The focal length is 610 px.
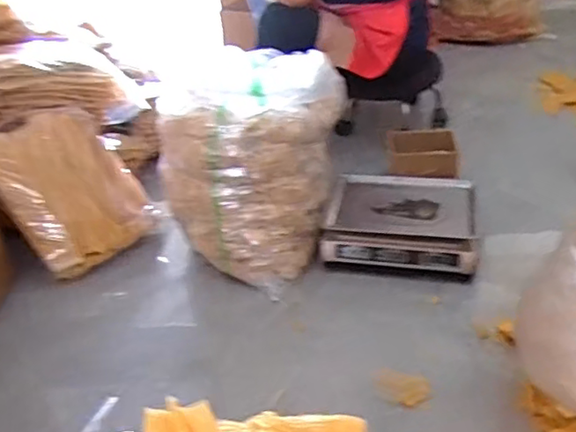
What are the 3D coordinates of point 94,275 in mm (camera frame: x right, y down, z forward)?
(-440, 135, 1395)

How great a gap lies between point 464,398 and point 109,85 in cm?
106.4

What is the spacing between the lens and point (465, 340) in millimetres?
1106

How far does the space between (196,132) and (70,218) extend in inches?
13.65

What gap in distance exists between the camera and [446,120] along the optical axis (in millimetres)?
1880

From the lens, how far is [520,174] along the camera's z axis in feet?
5.446

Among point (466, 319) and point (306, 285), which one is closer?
point (466, 319)

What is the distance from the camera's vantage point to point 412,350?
1101 mm

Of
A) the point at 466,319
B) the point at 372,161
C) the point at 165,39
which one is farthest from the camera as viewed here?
the point at 165,39

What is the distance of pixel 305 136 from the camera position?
1271 mm

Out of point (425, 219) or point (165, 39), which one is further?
point (165, 39)

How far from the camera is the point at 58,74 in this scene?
1384 mm

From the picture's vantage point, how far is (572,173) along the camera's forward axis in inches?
62.67

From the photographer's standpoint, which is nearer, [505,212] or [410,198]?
[410,198]

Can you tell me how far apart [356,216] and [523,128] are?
77.7 centimetres

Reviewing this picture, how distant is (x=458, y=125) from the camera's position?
1891 millimetres

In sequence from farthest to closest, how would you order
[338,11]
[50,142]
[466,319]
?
[338,11] → [50,142] → [466,319]

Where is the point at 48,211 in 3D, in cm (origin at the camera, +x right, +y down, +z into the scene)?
(-51.2, -1.0, 130.7)

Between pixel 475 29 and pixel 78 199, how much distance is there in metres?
1.705

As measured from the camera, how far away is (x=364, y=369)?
1079mm

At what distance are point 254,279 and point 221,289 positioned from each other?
0.094 metres

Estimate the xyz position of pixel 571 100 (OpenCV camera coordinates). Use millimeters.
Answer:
(903, -366, 1953)

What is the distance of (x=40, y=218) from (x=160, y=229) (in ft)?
0.907
